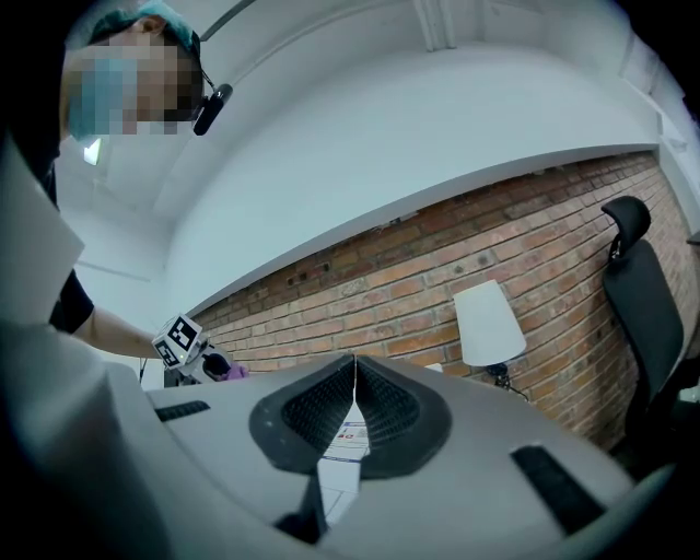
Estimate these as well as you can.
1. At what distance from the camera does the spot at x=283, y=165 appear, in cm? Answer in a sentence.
The distance from the camera to the spot at x=283, y=165 is 71.1 cm.
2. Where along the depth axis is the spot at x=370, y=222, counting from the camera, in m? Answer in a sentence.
From the lens, the spot at x=370, y=222 is about 0.523 m away.
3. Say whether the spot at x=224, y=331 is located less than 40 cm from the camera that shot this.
no
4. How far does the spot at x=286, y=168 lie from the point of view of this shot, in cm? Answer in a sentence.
The range from the camera to the spot at x=286, y=168 is 69.4 cm.
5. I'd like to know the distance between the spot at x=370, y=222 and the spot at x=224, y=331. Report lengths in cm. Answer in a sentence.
Measured in 3D, the distance from the spot at x=370, y=222 to the spot at x=224, y=331 is 108.7 cm.
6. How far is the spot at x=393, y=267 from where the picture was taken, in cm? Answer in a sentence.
Looking through the camera, the spot at x=393, y=267 is about 55.2 cm away.
